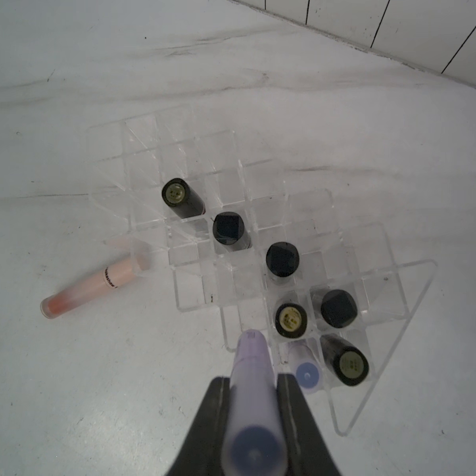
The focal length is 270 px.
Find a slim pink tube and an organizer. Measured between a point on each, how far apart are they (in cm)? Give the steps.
Slim pink tube: pixel (116, 275), depth ≈ 23.3 cm
Organizer: pixel (214, 161), depth ≈ 26.1 cm
Difference in the image plane ≈ 12.9 cm
Depth difference = 26.1 − 23.3 = 2.8 cm
Total distance = √(difference in the image plane² + depth difference²) = √(12.9² + 2.8²) = 13.2 cm
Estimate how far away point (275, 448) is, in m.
0.062
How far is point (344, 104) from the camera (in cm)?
26.0
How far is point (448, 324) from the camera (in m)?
0.214
